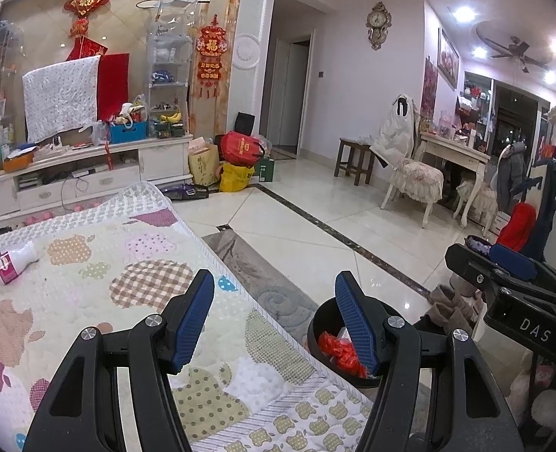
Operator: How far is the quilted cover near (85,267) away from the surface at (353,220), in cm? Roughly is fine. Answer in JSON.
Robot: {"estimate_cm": 172}
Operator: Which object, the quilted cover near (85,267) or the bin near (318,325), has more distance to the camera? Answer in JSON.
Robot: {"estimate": "bin"}
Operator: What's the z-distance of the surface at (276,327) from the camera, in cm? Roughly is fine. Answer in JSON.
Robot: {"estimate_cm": 28}
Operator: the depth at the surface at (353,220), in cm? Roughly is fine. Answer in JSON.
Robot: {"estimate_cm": 176}
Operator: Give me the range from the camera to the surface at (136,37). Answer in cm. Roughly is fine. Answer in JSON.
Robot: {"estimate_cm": 126}
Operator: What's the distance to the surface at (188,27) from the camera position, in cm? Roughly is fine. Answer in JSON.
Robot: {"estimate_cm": 131}
